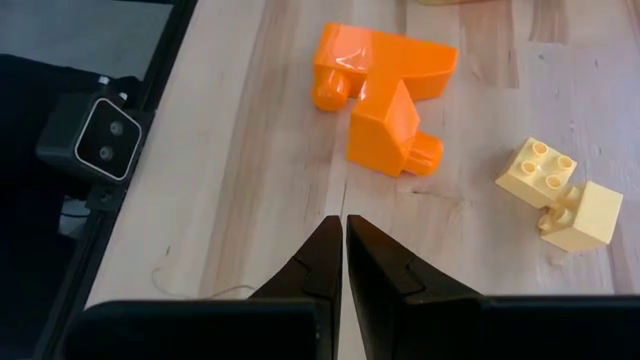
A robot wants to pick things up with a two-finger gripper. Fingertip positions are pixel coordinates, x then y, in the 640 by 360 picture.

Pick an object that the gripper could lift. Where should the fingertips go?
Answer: [[52, 194], [154, 103]]

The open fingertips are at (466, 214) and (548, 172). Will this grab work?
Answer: No

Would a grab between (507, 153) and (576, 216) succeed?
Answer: No

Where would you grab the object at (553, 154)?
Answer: [[517, 213], [581, 172]]

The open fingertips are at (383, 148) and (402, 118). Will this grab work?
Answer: No

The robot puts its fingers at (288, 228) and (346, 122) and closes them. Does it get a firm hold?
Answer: No

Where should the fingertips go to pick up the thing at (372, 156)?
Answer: [[370, 174], [414, 95]]

